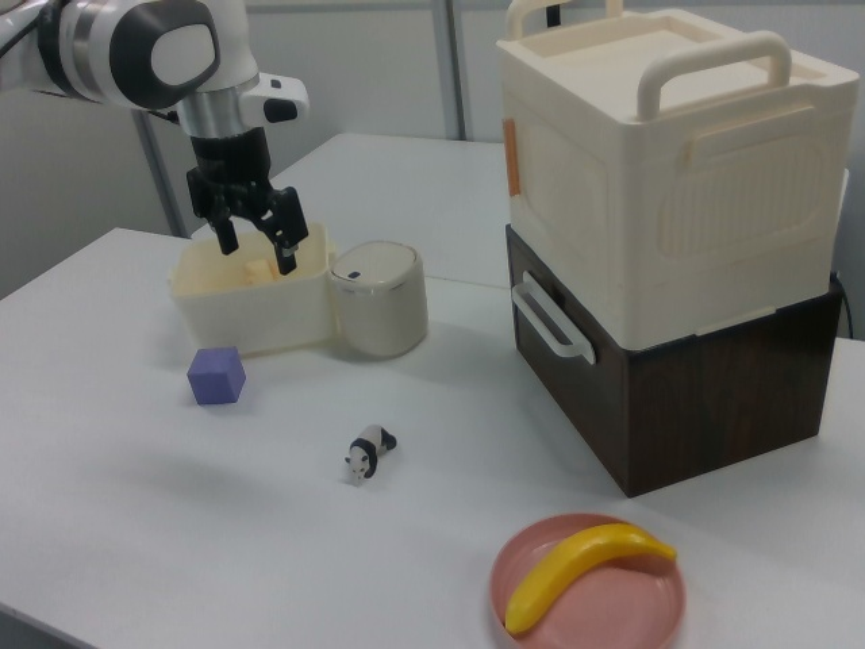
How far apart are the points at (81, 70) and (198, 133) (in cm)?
13.3
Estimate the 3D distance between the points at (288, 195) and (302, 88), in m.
0.11
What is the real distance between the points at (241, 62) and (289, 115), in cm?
6.7
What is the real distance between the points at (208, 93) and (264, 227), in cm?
15.4
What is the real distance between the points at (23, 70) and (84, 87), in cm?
6.1
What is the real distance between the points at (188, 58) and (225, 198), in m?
0.20
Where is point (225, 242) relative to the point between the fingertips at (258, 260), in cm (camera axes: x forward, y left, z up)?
0.7, 4.1, 2.1
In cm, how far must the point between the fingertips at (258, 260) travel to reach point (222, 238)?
4.9
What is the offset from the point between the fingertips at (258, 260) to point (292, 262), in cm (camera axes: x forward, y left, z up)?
-3.3, -4.5, -0.6
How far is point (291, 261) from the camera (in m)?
0.91
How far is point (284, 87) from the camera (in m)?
0.82
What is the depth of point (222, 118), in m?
0.80
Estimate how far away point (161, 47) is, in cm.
68.7
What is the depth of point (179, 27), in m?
0.69
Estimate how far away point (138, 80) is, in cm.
68.7
